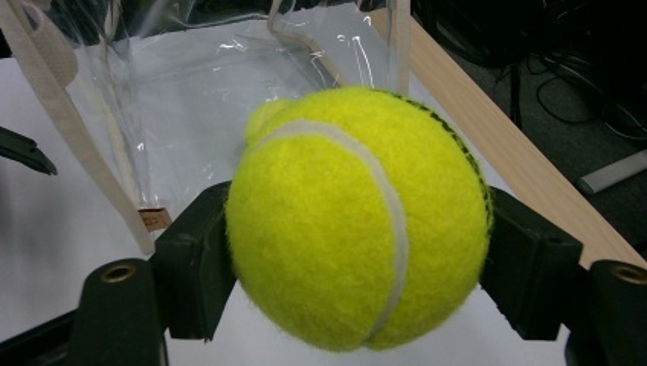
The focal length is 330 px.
Q1. I want to know how far the surface at [601, 125] is from the camera. Reply in plain English.
A1. Looking through the camera, the surface at [601, 125] is about 138.1 centimeters away.

Q2. Report the point-to-point distance between the surface at [634, 252] and the surface at [588, 221]. Reply in plain English.
A2. The real-world distance between the surface at [634, 252] and the surface at [588, 221] is approximately 4.9 centimeters.

Q3. How far back from the lens is the surface at [191, 336]? Reply in plain English.
A3. Seen from the camera, the surface at [191, 336] lies at a depth of 7.1 centimeters.

Q4. What's the camera depth reading for the surface at [104, 255]? Reply in plain English.
A4. In camera coordinates, the surface at [104, 255] has a depth of 26.3 centimeters.

Q5. distance camera the surface at [588, 221]
Reply in plain English.
A5. Relative to the camera, the surface at [588, 221] sits at a depth of 35.9 centimeters.

Q6. Find the depth of the surface at [348, 227]. Reply in plain English.
A6. From where the picture was taken, the surface at [348, 227] is about 6.2 centimeters away.

